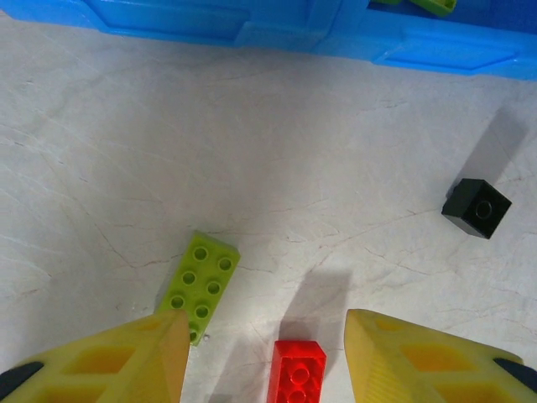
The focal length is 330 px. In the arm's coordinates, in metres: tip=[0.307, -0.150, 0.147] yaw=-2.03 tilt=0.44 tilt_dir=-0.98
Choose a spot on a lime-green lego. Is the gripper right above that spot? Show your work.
Lime-green lego: at (200, 285)
Where the gripper would land: (224, 248)
Gap right in the picture ≈ -0.015 m
Gap up in the picture ≈ -0.022 m
Picture right, in the arm's axes = (cos(yaw), sin(yaw)) = (cos(-2.03), sin(-2.03)) = (-0.443, -0.896)
Picture up, in the arm's axes = (-sin(yaw), cos(yaw)) = (0.896, -0.443)
Move = gap right × picture right + gap up × picture up = -0.015 × (-0.443, -0.896) + (-0.022) × (0.896, -0.443) = (-0.013, 0.023) m
New position = tip + move = (0.307, -0.150) + (-0.013, 0.023) = (0.294, -0.127) m
Distance to move = √((-0.013)² + 0.023²) = 0.026 m
Lined up (within 0.02 m)? 0.026 ≥ 0.02, so no
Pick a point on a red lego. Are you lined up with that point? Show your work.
Red lego: at (298, 374)
Where the gripper would land: (224, 248)
Gap right in the picture ≈ 0.047 m
Gap up in the picture ≈ -0.087 m
Picture right, in the arm's axes = (cos(yaw), sin(yaw)) = (cos(-2.03), sin(-2.03)) = (-0.443, -0.896)
Picture up, in the arm's axes = (-sin(yaw), cos(yaw)) = (0.896, -0.443)
Move = gap right × picture right + gap up × picture up = 0.047 × (-0.443, -0.896) + (-0.087) × (0.896, -0.443) = (-0.099, -0.004) m
New position = tip + move = (0.307, -0.150) + (-0.099, -0.004) = (0.208, -0.154) m
Distance to move = √((-0.099)² + (-0.004)²) = 0.099 m
Lined up (within 0.02 m)? 0.099 ≥ 0.02, so no
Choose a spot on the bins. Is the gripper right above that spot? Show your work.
Bins: at (294, 34)
Where the gripper would land: (224, 248)
Gap right in the picture ≈ 0.032 m
Gap up in the picture ≈ 0.112 m
Picture right, in the arm's axes = (cos(yaw), sin(yaw)) = (cos(-2.03), sin(-2.03)) = (-0.443, -0.896)
Picture up, in the arm's axes = (-sin(yaw), cos(yaw)) = (0.896, -0.443)
Move = gap right × picture right + gap up × picture up = 0.032 × (-0.443, -0.896) + 0.112 × (0.896, -0.443) = (0.086, -0.078) m
New position = tip + move = (0.307, -0.150) + (0.086, -0.078) = (0.393, -0.228) m
Distance to move = √(0.086² + (-0.078)²) = 0.116 m
Lined up (within 0.02 m)? 0.116 ≥ 0.02, so no
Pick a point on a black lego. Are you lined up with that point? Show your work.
Black lego: at (477, 206)
Where the gripper would land: (224, 248)
Gap right in the picture ≈ 0.175 m
Gap up in the picture ≈ 0.021 m
Picture right, in the arm's axes = (cos(yaw), sin(yaw)) = (cos(-2.03), sin(-2.03)) = (-0.443, -0.896)
Picture up, in the arm's axes = (-sin(yaw), cos(yaw)) = (0.896, -0.443)
Move = gap right × picture right + gap up × picture up = 0.175 × (-0.443, -0.896) + 0.021 × (0.896, -0.443) = (-0.059, -0.166) m
New position = tip + move = (0.307, -0.150) + (-0.059, -0.166) = (0.248, -0.316) m
Distance to move = √((-0.059)² + (-0.166)²) = 0.176 m
Lined up (within 0.02 m)? 0.176 ≥ 0.02, so no
